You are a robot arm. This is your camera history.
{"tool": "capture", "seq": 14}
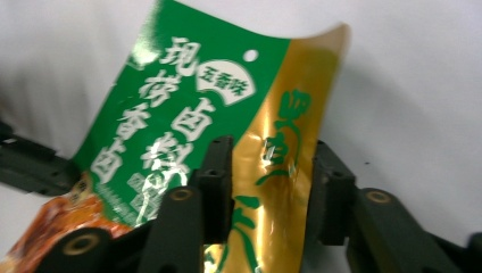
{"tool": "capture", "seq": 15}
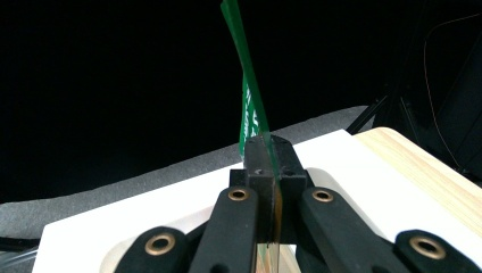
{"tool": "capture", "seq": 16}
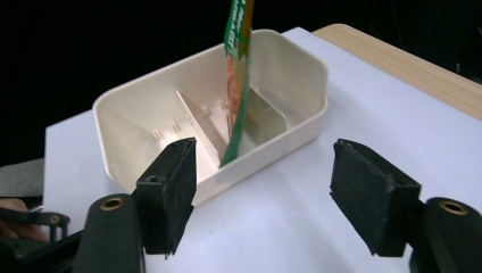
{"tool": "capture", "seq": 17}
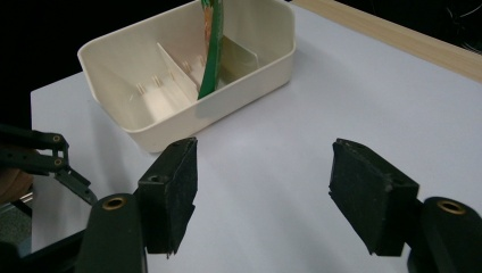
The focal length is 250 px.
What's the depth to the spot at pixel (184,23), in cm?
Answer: ~34.4 cm
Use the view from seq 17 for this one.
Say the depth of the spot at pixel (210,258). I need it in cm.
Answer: ~20.8 cm
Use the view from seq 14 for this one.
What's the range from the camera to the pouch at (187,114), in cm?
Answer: ~14.2 cm
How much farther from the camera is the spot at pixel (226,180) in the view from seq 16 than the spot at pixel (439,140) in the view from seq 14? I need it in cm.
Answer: 15.5 cm
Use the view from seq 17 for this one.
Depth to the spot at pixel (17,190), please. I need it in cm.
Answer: ~25.1 cm
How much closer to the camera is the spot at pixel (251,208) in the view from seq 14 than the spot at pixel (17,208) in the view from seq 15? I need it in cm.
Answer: 111.6 cm
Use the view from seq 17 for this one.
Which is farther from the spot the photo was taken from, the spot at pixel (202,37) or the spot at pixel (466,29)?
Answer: the spot at pixel (466,29)
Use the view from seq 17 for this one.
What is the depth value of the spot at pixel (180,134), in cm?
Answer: ~28.6 cm
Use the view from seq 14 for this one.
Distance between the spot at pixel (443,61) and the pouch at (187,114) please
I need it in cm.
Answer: ~12.9 cm
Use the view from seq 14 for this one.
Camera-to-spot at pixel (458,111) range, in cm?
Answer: ~10.6 cm
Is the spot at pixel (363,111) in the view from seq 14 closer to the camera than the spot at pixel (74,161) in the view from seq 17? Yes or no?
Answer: yes
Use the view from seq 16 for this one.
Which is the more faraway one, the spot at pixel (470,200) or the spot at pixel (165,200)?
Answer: the spot at pixel (470,200)
